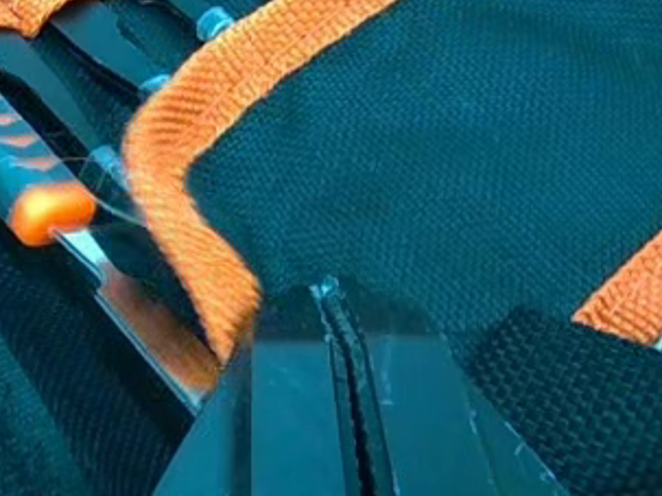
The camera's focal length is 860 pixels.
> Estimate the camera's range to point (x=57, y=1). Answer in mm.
127 millimeters.
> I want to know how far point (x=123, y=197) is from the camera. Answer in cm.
11.0 centimeters.
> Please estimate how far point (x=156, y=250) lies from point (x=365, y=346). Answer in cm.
3.8 centimeters.
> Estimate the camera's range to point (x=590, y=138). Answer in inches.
5.0 inches.
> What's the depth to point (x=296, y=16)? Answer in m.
0.124 meters.
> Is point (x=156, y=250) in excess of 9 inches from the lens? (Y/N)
N.
